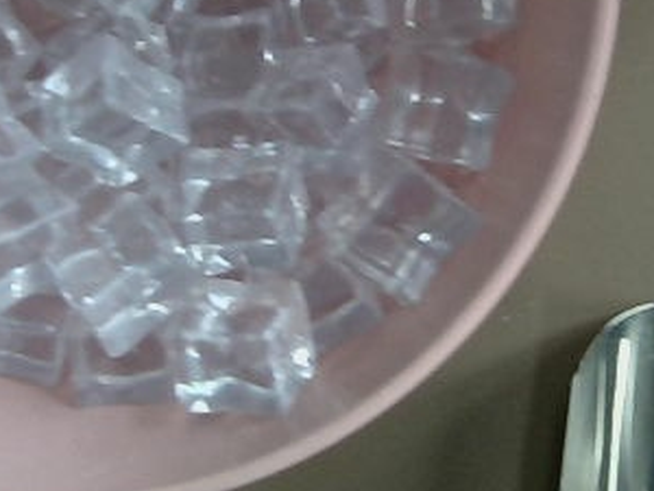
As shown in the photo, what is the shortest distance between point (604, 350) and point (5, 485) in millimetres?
157

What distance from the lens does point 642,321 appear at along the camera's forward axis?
0.278 meters

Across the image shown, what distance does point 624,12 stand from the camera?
27.5 centimetres

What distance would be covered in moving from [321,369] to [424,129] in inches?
2.63

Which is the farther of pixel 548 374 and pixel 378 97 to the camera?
pixel 548 374

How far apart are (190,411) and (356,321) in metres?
0.045

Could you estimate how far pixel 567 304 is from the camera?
28.5 cm

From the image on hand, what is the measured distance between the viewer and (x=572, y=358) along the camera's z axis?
0.940 feet

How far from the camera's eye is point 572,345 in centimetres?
28.6

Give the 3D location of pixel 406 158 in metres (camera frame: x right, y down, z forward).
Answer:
(0.021, -0.023, 0.260)

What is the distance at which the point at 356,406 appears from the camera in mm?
214

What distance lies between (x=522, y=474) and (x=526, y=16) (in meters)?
0.132

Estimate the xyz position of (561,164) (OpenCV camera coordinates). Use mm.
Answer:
(51, -17, 216)

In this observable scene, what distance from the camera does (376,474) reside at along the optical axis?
0.295 m

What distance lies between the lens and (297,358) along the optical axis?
0.247m

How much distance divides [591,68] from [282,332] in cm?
9.9

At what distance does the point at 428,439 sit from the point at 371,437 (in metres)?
0.016

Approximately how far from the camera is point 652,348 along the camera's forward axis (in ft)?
0.899

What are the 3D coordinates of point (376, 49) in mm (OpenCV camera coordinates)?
(13, -53, 268)
